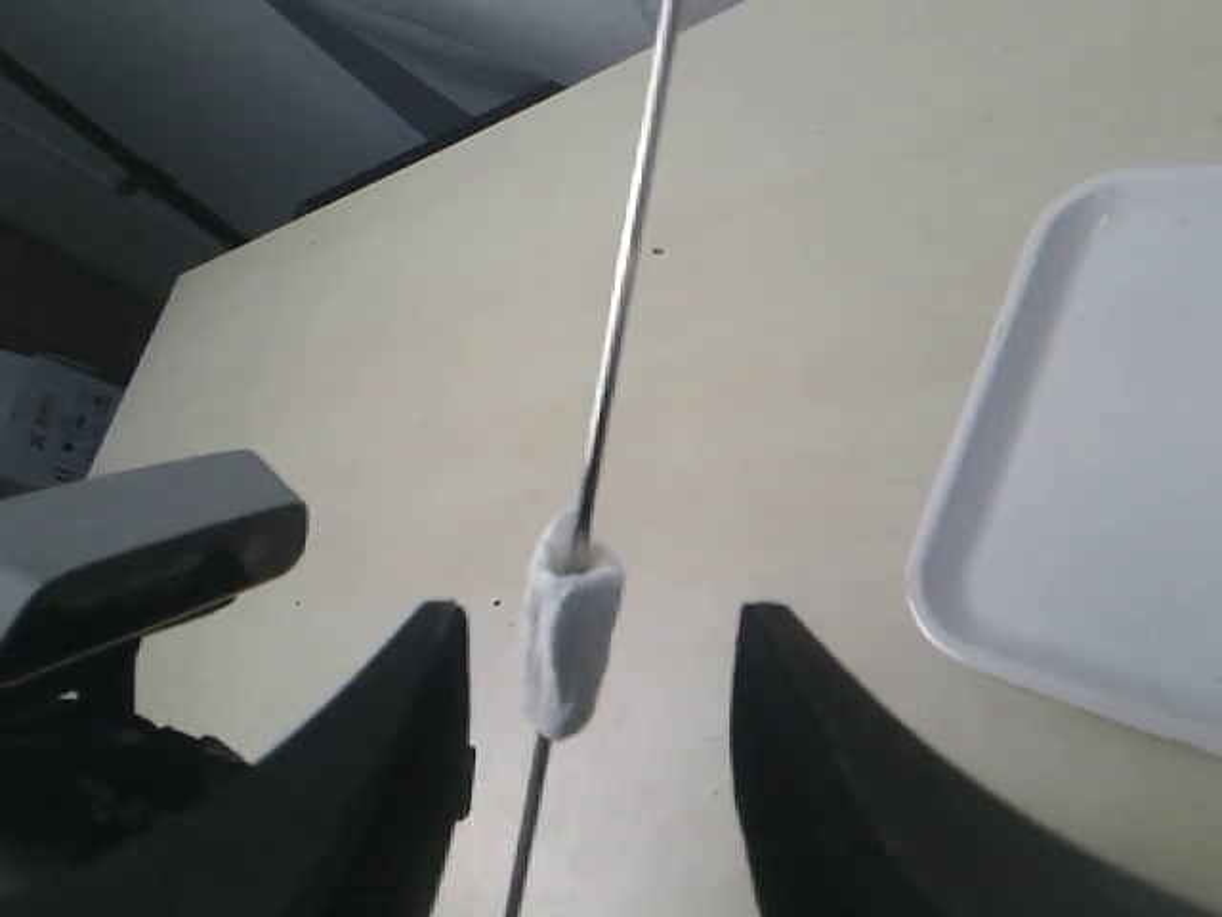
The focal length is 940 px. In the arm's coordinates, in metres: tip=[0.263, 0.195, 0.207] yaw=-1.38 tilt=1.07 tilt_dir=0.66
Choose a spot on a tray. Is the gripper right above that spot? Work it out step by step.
Tray: pixel (1066, 558)
Spot straight below the gripper: (1085, 853)
Gap right in the image ≈ 0.014 m, ignoring height (the point only appears left of the landing spot because of the viewpoint)
Gap up in the image ≈ 0.089 m
Image right, in the arm's axes = (cos(yaw), sin(yaw)) = (cos(-1.38), sin(-1.38)) = (0.190, -0.982)
Image up, in the arm's axes = (-sin(yaw), cos(yaw)) = (0.982, 0.190)
Move = gap right × image right + gap up × image up = 0.014 × (0.190, -0.982) + 0.089 × (0.982, 0.190) = (0.090, 0.003) m
New position = tip + move = (0.263, 0.195) + (0.090, 0.003) = (0.353, 0.198) m
Distance to move = √(0.090² + 0.003²) = 0.090 m
Lined up (within 0.02 m)? 0.090 ≥ 0.02, so no
